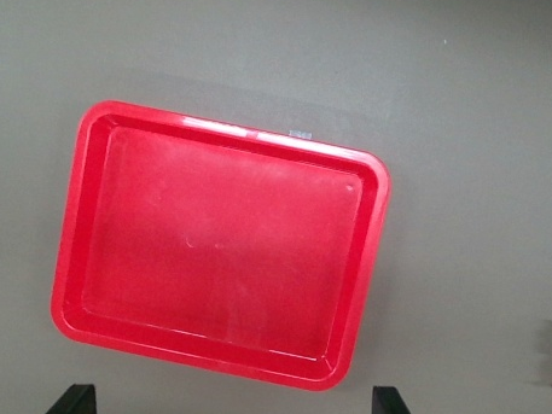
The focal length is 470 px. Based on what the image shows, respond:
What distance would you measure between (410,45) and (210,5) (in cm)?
21.7

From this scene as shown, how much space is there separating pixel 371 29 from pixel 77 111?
33.1 cm

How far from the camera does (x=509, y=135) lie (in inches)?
20.13

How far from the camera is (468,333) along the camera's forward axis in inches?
20.82

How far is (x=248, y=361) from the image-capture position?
0.511 meters

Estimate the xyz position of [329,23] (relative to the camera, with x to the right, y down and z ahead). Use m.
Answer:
(0.056, -0.195, 0.503)

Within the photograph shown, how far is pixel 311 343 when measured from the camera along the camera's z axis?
52.8 centimetres

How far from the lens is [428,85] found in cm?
50.7

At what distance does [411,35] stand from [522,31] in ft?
0.384

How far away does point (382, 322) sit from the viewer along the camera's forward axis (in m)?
0.528

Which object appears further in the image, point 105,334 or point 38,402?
point 38,402

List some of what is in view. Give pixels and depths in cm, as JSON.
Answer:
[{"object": "red tray", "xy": [220, 245], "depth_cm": 52.1}]

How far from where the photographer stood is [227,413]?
0.538 metres

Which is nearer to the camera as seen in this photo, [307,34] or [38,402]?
[307,34]

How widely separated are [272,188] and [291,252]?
0.074 meters

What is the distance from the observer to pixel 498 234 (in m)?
0.520

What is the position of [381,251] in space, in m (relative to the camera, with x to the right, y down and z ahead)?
(0.116, 0.050, 0.522)
